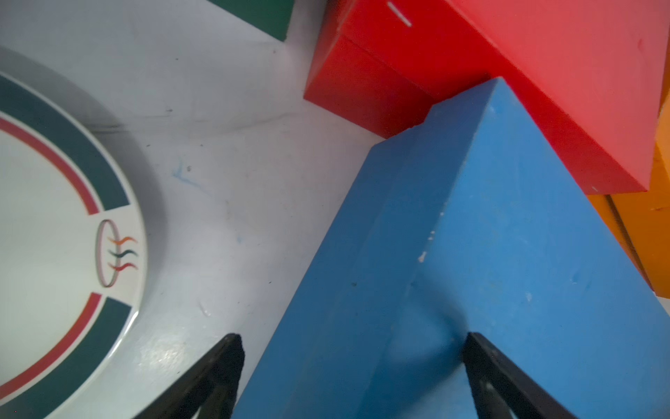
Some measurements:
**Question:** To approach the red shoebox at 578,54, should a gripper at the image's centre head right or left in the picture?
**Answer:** right

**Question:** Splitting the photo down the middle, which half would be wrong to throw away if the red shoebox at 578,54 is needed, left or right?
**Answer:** right

